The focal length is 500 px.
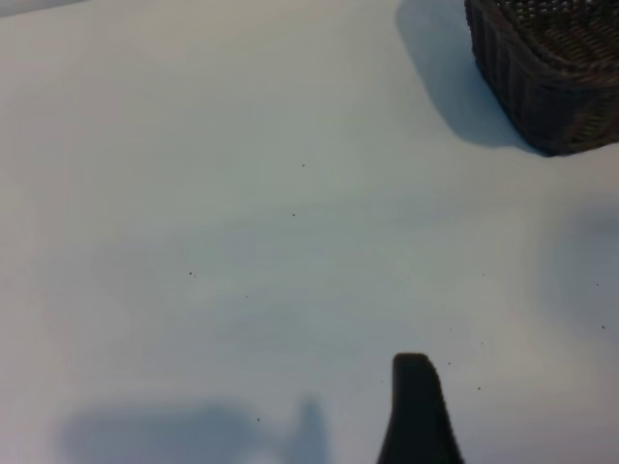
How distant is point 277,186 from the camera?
15.35 inches

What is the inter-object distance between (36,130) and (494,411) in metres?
0.410

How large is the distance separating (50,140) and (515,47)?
36.3 centimetres

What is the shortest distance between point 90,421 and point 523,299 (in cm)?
28.7

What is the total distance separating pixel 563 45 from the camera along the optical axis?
419mm

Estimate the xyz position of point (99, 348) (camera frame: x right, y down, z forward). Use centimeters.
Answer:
(-14.3, 8.6, 33.2)

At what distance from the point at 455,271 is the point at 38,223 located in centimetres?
31.0

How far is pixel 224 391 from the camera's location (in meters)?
0.313

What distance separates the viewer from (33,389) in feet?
1.050

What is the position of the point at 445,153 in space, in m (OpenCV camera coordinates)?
(0.103, -0.052, 0.398)

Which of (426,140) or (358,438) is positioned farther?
(426,140)

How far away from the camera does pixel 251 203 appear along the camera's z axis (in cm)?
38.3

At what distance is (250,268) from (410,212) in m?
0.125

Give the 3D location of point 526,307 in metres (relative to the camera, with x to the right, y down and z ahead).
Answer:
(0.140, 0.059, 0.333)

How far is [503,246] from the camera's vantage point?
1.169 feet

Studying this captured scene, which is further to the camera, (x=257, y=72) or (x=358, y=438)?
(x=257, y=72)

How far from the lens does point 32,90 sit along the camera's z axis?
44.7 cm

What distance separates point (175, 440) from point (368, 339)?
0.432ft

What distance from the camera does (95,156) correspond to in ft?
1.346

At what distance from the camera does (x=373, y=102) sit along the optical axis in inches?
16.80
